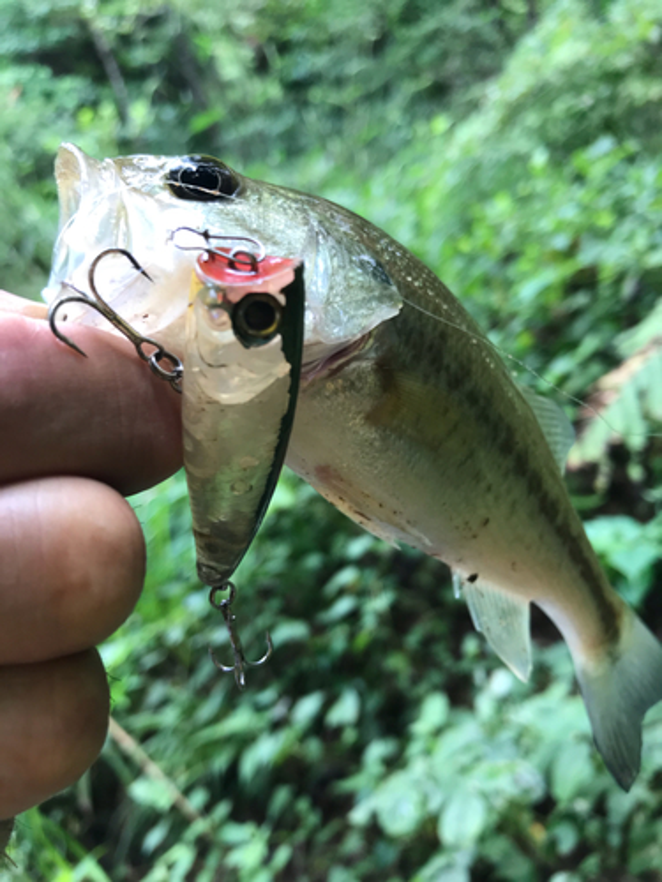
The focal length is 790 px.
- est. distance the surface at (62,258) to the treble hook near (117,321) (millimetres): 19
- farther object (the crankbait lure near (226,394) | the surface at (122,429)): surface at (122,429)
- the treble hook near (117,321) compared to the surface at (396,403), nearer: treble hook near (117,321)
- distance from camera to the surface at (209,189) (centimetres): 12.5
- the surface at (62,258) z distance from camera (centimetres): 12.1
